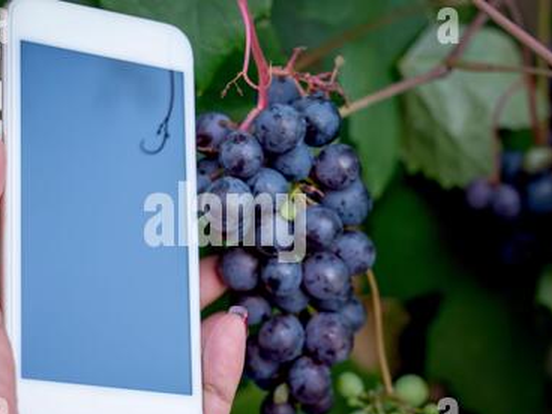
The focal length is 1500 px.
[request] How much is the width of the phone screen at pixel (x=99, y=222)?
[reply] 5 centimetres
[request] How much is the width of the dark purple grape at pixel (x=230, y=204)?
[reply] 2 centimetres
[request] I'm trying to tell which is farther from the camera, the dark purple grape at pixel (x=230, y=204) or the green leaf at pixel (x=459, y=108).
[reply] The green leaf
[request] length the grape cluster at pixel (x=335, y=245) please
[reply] 11 centimetres
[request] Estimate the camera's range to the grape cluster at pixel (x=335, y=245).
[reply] 49 centimetres
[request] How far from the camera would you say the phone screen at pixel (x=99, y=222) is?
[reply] 50 centimetres
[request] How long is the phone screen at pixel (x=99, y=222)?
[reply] 11 centimetres
